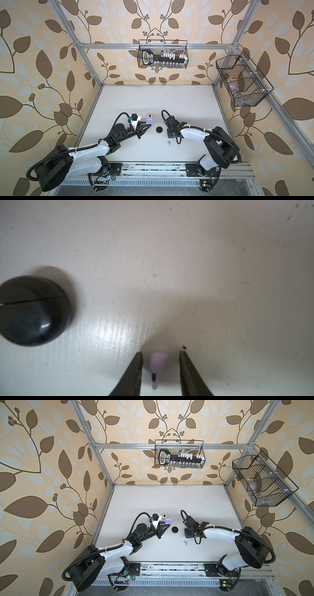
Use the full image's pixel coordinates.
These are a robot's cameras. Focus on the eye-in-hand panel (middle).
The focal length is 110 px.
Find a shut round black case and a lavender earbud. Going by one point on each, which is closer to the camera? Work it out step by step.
Shut round black case: pixel (33, 310), depth: about 7.4 cm
Lavender earbud: pixel (158, 363), depth: about 9.6 cm
Compare the depths: 7.4 < 9.6
Closer: shut round black case
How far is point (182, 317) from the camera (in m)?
0.095
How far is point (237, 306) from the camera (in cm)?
9.4
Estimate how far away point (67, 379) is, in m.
0.098
